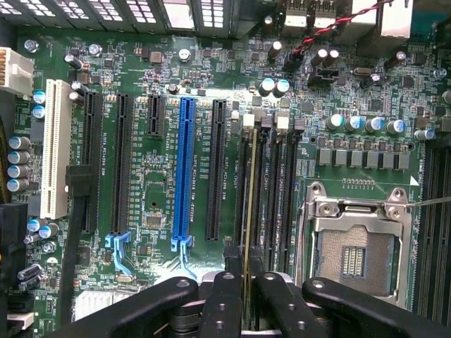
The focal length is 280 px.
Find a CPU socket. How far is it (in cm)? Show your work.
Pixel: (356, 253)
Opposite edges: (298, 239), (409, 248)
Size in pixels = sqrt((409 - 298)^2 + (248 - 239)^2) = 111 px
True size: about 7.6 cm
Distance = focal length * true size / size in pixels = 280 * 7.6 / 111 = 19.2 cm
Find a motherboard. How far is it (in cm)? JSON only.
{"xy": [159, 205], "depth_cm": 18.5}
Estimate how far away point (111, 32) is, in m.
0.182
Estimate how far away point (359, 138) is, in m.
0.185
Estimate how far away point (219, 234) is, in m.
0.185
